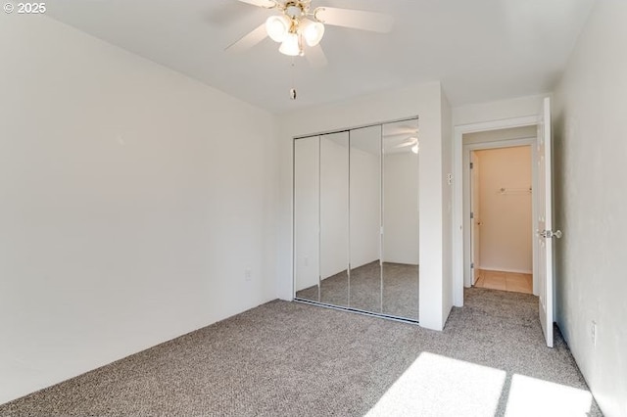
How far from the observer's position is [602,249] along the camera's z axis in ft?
5.63

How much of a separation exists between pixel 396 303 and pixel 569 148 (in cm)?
203

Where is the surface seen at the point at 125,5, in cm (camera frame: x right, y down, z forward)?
(-110, -119, 182)

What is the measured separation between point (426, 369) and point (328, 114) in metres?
2.66

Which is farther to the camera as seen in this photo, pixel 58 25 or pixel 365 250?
pixel 365 250

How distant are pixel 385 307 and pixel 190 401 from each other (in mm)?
2093

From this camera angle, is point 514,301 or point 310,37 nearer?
point 310,37

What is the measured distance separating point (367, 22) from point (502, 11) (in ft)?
2.67

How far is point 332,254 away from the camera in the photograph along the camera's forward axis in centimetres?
370

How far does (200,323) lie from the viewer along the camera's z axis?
2.90 meters

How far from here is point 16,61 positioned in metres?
1.82

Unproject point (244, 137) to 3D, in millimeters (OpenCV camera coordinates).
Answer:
(-759, -781, 3406)

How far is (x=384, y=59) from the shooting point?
7.98ft

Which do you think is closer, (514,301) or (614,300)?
(614,300)

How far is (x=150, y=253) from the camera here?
2490 millimetres

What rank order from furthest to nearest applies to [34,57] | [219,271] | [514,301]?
[514,301] → [219,271] → [34,57]

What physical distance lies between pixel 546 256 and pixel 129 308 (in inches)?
130

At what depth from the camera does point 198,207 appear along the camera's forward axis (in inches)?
114

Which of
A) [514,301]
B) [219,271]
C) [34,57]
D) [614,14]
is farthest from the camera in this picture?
[514,301]

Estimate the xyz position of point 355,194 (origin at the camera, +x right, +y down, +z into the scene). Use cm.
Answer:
(47, -16, 352)

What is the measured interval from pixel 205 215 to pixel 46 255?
1.23 metres

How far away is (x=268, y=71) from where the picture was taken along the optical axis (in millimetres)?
2660

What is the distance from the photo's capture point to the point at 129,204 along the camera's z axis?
7.73 ft
